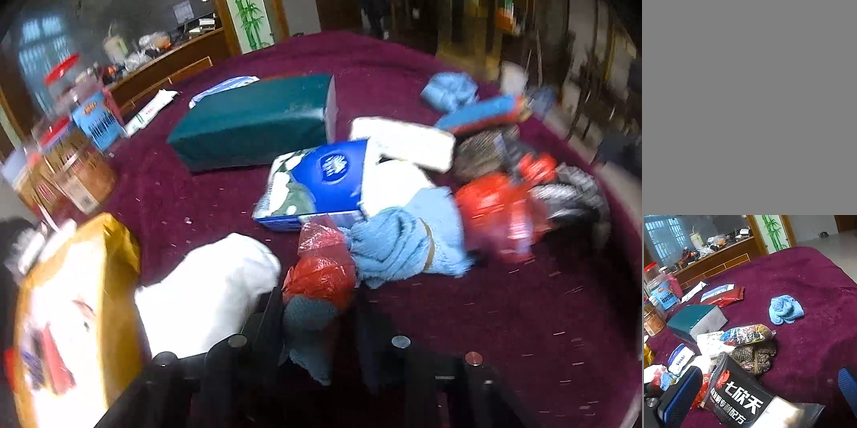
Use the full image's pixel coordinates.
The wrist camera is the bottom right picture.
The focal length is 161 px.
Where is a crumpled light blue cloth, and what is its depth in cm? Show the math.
Location: (784, 308)
Edge pixels: (768, 314), (801, 305)
Span in pixels = sqrt((801 - 768)^2 + (314 - 305)^2) = 34 px
Real span: about 5.7 cm
Depth = focal length * real span / span in pixels = 161 * 5.7 / 34 = 27.0 cm
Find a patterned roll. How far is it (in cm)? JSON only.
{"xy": [748, 334], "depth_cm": 17.8}
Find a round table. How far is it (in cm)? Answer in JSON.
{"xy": [823, 300], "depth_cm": 28.8}
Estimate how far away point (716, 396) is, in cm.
14.6
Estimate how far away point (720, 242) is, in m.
1.20
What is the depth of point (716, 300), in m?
0.43
